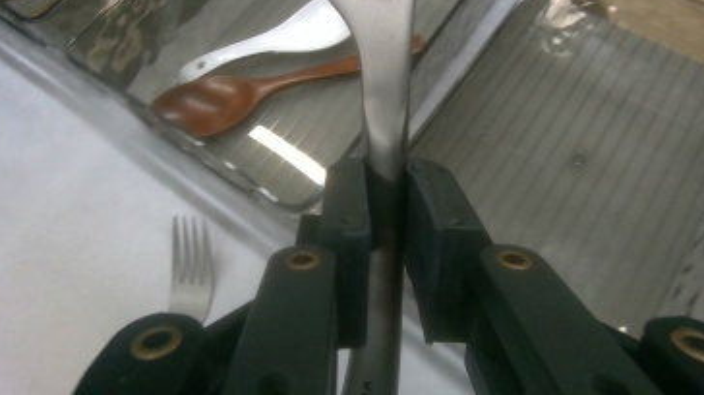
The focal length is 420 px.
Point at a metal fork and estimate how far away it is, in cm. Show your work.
Pixel: (192, 268)
Edges: (172, 268), (211, 270)
Size in pixels = √((211 − 172)² + (270 − 268)²) = 39 px
Physical size ≈ 2.3 cm
Distance from the camera = focal length × physical size ÷ size in pixels = 420 × 2.3 ÷ 39 = 24.8 cm
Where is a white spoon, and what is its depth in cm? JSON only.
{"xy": [312, 31], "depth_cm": 28.3}
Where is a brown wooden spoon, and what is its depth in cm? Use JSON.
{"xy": [207, 105], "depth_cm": 26.1}
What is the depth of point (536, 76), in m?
0.284
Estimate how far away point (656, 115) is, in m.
0.271
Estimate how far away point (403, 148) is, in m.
0.091
